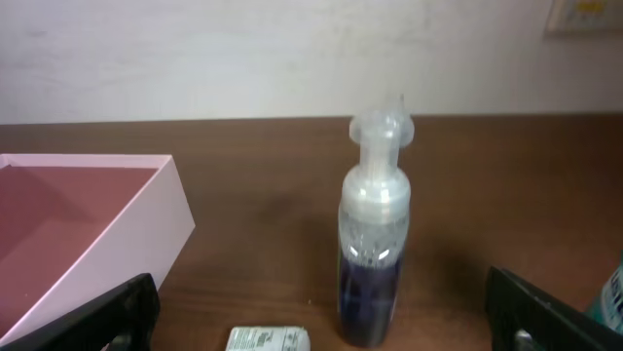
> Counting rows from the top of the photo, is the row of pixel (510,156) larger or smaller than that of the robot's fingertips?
The row number is smaller for pixel (510,156).
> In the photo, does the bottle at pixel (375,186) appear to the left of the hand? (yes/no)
No
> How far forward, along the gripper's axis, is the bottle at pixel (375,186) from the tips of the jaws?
It's 0.089 meters.
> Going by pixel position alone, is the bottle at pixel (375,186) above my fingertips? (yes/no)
Yes.
